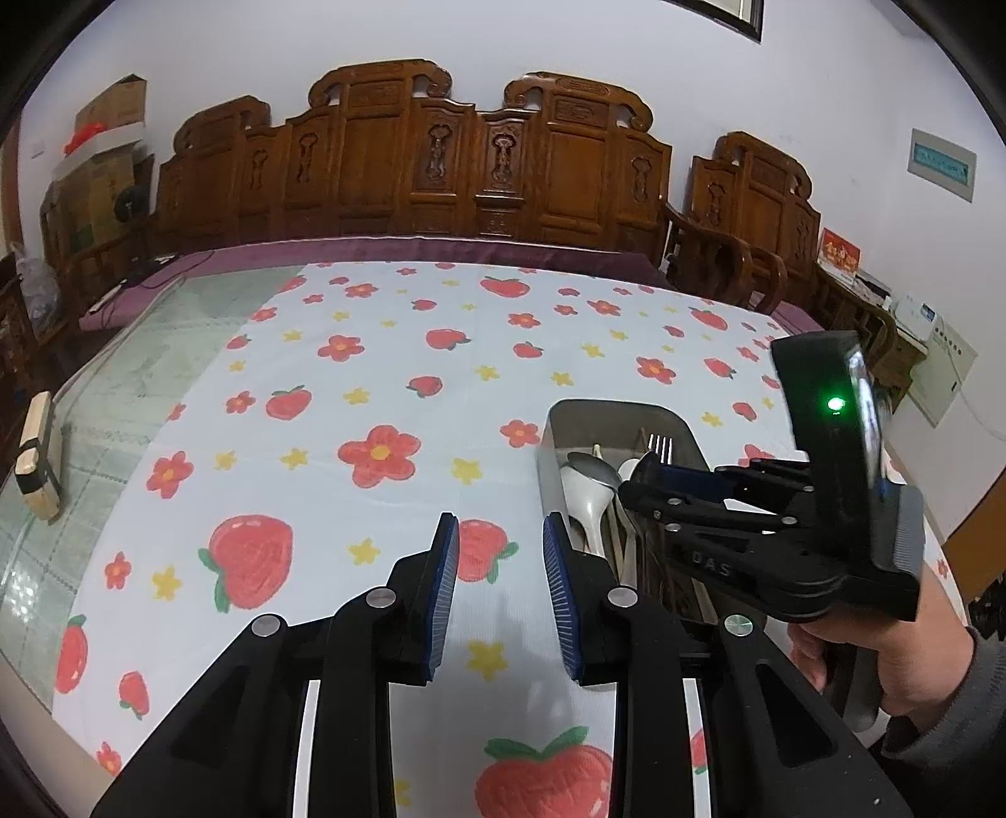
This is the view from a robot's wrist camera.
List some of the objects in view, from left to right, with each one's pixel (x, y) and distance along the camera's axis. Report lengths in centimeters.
- strawberry print tablecloth: [326, 444], 31.2 cm
- gray cutlery tray: [574, 425], 31.8 cm
- white spoon: [587, 499], 26.5 cm
- white spoon: [628, 576], 24.4 cm
- carved wooden armchair: [704, 262], 90.0 cm
- carved wooden armchair: [750, 190], 107.1 cm

